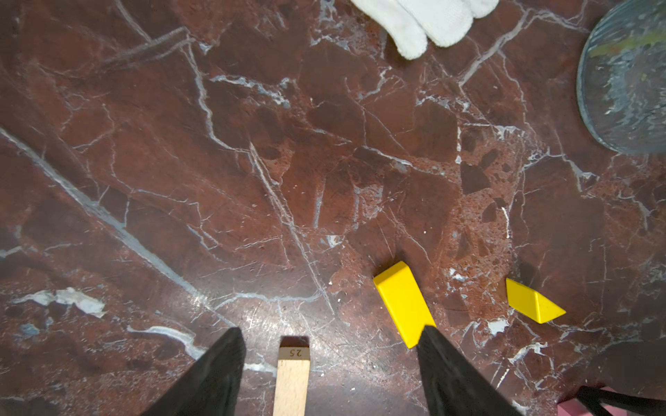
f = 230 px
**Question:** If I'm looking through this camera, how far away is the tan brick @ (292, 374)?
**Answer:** About 0.178 m

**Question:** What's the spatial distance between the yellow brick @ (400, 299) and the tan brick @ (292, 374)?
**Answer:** About 0.099 m

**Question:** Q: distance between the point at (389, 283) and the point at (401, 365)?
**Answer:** About 0.082 m

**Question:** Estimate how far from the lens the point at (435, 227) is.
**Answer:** About 0.197 m

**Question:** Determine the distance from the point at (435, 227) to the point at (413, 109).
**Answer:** About 0.092 m

